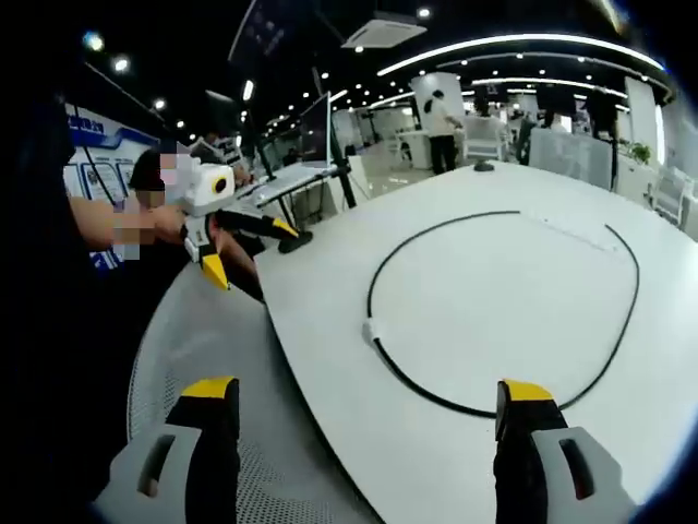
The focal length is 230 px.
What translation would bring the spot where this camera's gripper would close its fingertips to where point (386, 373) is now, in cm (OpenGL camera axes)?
(2.7, -5.4, -11.5)

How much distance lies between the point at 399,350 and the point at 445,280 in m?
0.138

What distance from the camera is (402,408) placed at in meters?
0.201

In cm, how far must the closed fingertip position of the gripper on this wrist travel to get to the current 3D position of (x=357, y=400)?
12.6

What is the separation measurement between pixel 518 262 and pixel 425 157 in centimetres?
400.3

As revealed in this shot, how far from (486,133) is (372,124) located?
347.5 centimetres

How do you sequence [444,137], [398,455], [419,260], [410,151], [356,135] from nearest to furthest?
[398,455] → [419,260] → [444,137] → [410,151] → [356,135]

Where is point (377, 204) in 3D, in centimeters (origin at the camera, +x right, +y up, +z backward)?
(5.5, 19.7, -66.8)

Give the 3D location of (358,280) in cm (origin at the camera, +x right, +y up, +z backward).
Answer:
(-0.2, -1.6, -39.7)

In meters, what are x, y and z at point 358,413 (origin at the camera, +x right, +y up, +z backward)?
(-0.001, -0.149, -0.210)

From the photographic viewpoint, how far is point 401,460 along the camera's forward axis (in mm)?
156

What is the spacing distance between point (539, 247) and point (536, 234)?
0.158 feet

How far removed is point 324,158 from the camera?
0.619m

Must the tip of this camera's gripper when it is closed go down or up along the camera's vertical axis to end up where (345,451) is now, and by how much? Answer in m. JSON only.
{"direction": "down", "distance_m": 0.116}

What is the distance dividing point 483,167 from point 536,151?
428 millimetres

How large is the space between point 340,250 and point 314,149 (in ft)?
1.384

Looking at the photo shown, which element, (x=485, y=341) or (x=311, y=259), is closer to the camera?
(x=485, y=341)

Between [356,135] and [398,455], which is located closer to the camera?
[398,455]

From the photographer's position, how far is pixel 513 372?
0.187 metres

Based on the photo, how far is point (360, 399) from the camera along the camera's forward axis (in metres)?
0.223

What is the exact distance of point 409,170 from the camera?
12.445ft

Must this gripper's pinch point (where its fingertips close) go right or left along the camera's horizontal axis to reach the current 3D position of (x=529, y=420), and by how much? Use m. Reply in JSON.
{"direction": "right", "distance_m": 0.060}

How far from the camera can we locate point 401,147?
4090mm

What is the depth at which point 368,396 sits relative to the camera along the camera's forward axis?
22.3 cm

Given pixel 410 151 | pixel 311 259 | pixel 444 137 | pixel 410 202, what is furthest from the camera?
pixel 410 151

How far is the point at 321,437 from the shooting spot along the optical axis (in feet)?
0.662

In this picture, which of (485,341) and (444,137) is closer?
(485,341)
